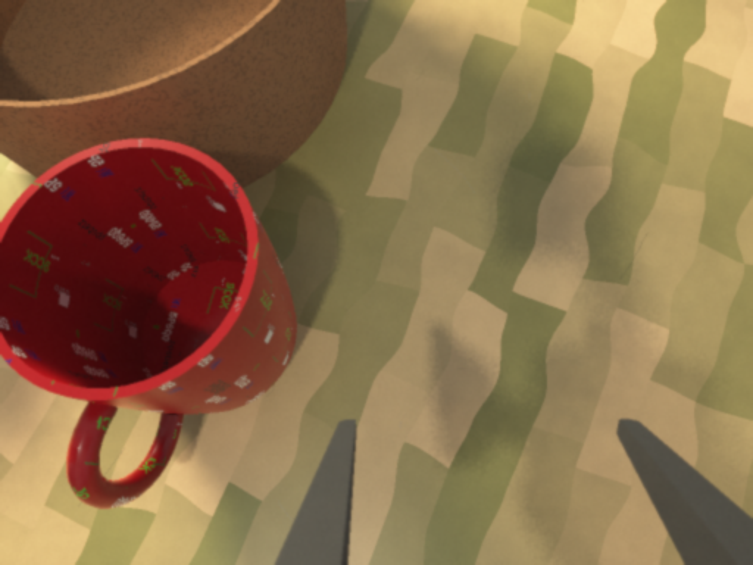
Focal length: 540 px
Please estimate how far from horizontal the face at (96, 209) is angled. 89 deg
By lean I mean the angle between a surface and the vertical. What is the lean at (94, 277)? 3 deg
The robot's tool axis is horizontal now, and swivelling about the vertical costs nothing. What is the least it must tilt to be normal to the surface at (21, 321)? 0 deg
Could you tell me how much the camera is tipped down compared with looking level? 71 deg
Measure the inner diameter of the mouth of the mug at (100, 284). 8.7 cm
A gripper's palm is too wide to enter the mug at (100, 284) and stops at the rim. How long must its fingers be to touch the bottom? 10.0 cm
